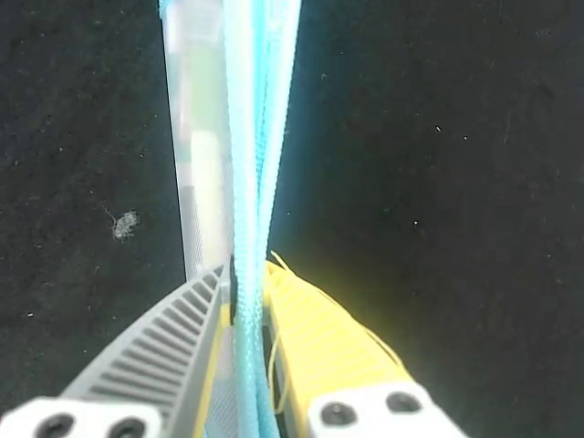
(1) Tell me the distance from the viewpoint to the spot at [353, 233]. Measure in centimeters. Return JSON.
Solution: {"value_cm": 24.5}
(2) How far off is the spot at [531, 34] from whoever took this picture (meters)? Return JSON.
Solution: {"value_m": 0.262}
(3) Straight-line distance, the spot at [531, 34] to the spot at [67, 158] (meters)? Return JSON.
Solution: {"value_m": 0.281}
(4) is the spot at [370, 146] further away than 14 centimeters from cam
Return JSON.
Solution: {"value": true}
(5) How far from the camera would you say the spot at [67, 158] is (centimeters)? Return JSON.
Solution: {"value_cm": 19.9}
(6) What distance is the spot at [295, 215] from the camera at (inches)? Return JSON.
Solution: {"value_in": 9.2}
